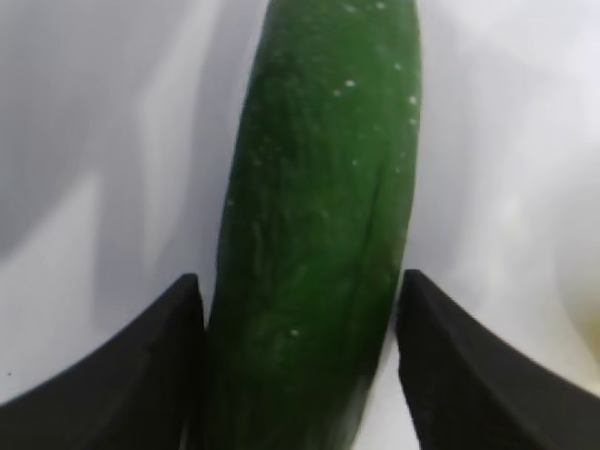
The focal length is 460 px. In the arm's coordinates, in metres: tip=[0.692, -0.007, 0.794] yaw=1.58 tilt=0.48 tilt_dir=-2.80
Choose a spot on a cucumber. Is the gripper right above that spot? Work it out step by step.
Cucumber: pixel (320, 201)
Where the gripper would land: (297, 304)
Offset right in the image ~ 0.009 m
Offset up in the image ~ 0.027 m
Image right, in the arm's axes = (cos(yaw), sin(yaw)) = (cos(1.58), sin(1.58)) = (-0.009, 1.000)
Image up, in the arm's axes = (-sin(yaw), cos(yaw)) = (-1.000, -0.009)
Move = offset right * image right + offset up * image up = 0.009 * (-0.009, 1.000) + 0.027 * (-1.000, -0.009) = (-0.027, 0.009) m
Goal = tip + move = (0.692, -0.007) + (-0.027, 0.009) = (0.665, 0.002) m
Distance to move = sqrt((-0.027)**2 + 0.009**2) = 0.028 m
Lined up (within 0.02 m)? 0.028 >= 0.02, so no
